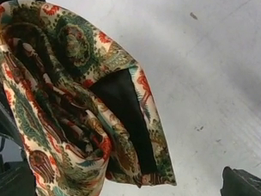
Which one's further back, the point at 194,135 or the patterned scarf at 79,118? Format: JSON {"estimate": "point at 194,135"}
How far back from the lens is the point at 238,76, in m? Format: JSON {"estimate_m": 0.296}
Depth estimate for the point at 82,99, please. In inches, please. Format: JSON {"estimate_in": 6.1}
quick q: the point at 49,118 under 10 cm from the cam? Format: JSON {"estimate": false}
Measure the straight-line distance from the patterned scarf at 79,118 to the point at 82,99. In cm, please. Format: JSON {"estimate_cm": 0.9}
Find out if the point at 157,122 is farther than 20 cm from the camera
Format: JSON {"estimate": false}
